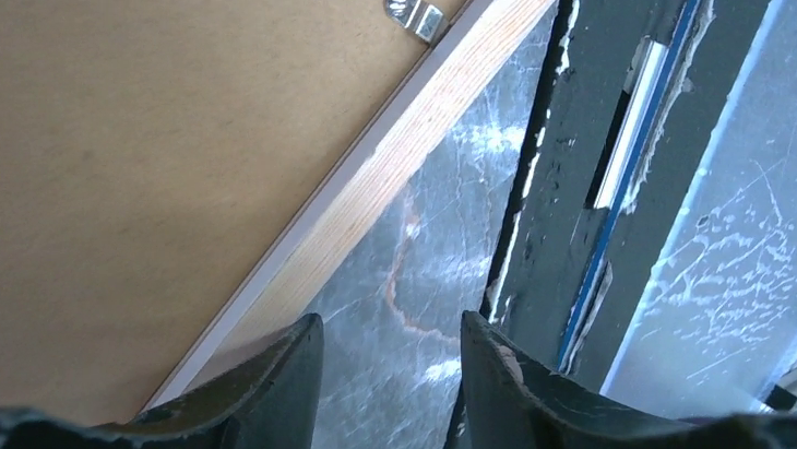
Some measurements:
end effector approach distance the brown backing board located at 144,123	0.014 meters
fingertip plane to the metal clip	0.055 meters
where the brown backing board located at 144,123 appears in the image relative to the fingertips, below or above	Above
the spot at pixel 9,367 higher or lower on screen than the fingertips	Lower
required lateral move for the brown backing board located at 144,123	Left
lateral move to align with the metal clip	Right 0.010 meters
